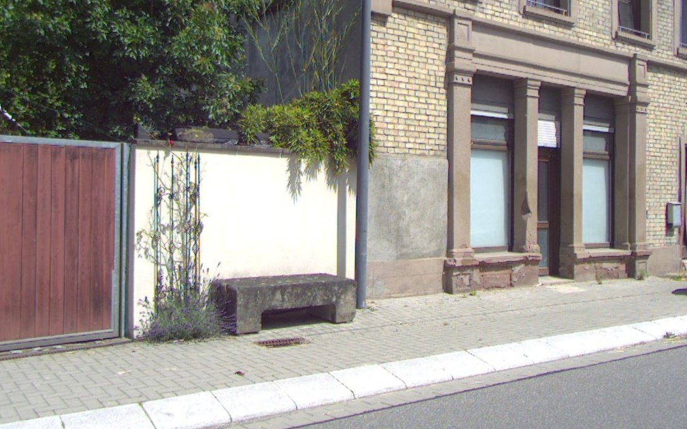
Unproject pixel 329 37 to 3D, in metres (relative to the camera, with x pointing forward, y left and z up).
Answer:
(8.50, 0.20, 2.31)

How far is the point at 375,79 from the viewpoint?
8384 mm

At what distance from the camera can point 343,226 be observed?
8053 mm

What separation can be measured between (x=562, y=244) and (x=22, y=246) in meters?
8.68

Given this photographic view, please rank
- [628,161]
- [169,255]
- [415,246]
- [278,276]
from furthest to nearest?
[628,161], [415,246], [278,276], [169,255]

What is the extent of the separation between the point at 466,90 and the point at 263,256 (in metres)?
4.29

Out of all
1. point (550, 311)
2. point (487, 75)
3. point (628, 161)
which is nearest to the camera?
point (550, 311)

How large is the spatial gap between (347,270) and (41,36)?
180 inches

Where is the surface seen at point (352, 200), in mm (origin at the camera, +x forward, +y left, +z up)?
(7911, -103, 173)

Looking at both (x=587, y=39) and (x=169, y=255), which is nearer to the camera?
(x=169, y=255)

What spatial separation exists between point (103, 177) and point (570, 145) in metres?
8.01

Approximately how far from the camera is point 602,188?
484 inches

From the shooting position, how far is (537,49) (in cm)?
1048

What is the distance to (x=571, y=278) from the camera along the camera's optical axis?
35.5 feet

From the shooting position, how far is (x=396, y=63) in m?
8.59

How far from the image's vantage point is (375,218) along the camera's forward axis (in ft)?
27.7

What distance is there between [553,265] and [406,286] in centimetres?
368

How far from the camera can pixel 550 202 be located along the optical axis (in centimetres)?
1134

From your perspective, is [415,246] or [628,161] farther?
[628,161]

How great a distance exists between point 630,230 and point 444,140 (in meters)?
4.93

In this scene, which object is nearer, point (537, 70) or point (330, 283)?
point (330, 283)

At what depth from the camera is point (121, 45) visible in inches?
276

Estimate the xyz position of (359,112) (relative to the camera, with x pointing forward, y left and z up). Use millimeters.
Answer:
(7715, -189, 1210)
